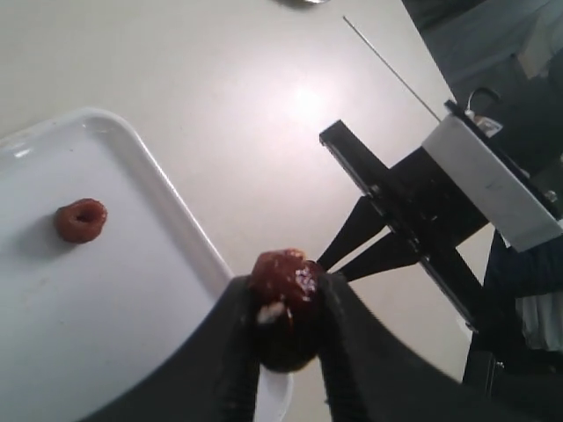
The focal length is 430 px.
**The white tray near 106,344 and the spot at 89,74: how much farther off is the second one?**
4.5 cm

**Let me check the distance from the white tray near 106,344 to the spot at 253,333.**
19.4 cm

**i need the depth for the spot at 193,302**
31.0 cm

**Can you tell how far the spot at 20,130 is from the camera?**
26.3 cm

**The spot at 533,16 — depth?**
183.5 cm

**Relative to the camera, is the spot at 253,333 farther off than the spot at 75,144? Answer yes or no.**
no

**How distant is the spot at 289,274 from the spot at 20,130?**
22.8 cm

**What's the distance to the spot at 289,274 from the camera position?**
10.9 cm

